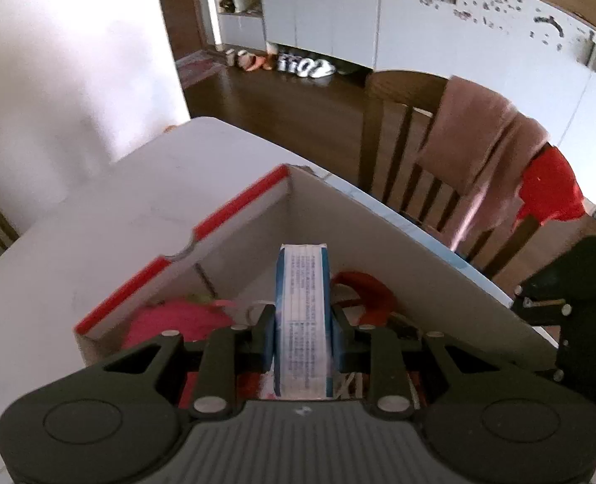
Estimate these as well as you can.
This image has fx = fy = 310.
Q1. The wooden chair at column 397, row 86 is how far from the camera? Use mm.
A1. 530 mm

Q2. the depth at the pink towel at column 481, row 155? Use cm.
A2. 48.9 cm

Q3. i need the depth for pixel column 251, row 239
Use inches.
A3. 10.6 in

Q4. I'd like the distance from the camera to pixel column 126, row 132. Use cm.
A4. 102.3 cm

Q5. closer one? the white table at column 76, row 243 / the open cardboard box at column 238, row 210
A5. The open cardboard box

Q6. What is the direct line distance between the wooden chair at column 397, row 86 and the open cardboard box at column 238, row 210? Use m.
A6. 0.473 m

